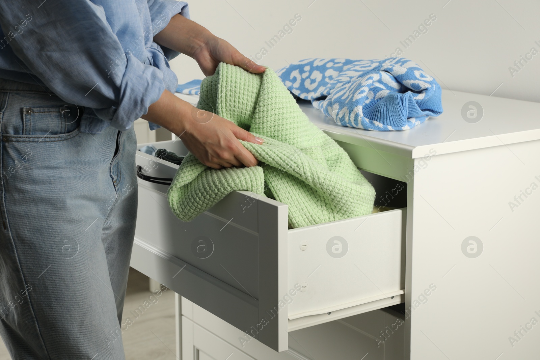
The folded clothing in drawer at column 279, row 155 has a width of 0.4 meters.
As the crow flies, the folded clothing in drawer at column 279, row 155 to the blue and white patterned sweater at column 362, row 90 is 0.3 meters.
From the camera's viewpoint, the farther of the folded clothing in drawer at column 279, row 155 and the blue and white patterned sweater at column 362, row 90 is the blue and white patterned sweater.
